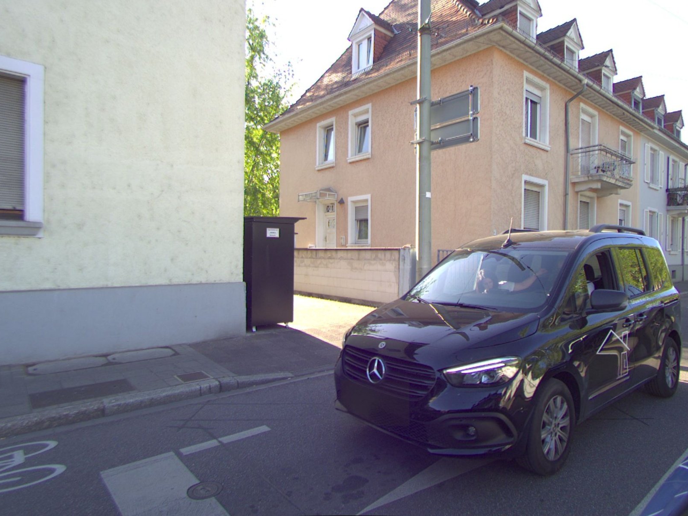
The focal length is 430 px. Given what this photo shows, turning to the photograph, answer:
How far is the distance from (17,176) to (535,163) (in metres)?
13.2

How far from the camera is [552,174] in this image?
46.7 ft

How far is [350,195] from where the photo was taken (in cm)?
1684

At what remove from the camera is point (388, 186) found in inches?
600

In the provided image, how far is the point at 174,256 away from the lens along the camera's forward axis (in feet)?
21.4

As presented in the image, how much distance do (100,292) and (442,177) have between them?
10273 millimetres

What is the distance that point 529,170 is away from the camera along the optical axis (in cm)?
1335

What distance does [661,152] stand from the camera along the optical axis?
22013 millimetres

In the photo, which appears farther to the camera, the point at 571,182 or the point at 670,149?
the point at 670,149

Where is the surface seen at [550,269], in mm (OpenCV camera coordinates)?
(2313, 126, 4761)

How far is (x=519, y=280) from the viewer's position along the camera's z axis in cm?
492

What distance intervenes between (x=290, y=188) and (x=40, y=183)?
595 inches

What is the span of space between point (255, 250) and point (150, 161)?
213cm

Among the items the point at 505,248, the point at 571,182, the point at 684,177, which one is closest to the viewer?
the point at 505,248

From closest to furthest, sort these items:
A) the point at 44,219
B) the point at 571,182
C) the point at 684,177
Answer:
the point at 44,219 → the point at 571,182 → the point at 684,177

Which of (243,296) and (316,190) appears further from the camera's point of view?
(316,190)

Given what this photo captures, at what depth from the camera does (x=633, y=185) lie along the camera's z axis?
1927cm

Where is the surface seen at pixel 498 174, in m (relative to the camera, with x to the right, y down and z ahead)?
(4.42, -2.31, 12.16)

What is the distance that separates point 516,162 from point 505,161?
586 millimetres

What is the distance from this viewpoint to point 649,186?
20.8m

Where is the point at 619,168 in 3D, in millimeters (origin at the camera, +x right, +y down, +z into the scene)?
(11904, -3719, 18198)

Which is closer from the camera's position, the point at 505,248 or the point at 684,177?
the point at 505,248

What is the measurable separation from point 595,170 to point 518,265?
12.1 m
